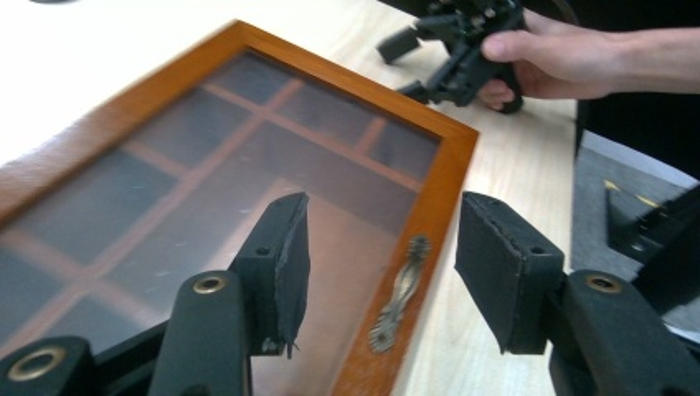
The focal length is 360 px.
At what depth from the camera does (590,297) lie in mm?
63

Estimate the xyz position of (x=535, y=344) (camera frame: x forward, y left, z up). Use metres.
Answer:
(0.075, -0.039, -0.031)

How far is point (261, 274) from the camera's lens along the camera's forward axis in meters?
0.072

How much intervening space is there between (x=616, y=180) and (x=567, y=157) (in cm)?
150.7

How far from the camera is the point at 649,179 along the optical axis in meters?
1.585

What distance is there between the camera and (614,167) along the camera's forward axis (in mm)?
1585

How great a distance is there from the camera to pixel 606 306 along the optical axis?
6.1 centimetres

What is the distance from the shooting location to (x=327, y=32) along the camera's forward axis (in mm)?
402

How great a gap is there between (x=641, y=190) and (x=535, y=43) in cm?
167.4

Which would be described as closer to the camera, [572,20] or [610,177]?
[572,20]

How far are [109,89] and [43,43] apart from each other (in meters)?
0.079

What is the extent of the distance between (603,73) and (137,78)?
15.16 inches

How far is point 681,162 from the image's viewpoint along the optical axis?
4.465ft

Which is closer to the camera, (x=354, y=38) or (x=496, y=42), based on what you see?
(x=496, y=42)

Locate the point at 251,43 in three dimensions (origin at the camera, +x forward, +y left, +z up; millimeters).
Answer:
(331, 91, 143)

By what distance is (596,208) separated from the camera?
1.402 metres

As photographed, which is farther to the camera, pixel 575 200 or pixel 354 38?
pixel 575 200

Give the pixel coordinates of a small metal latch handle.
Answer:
(400, 292)
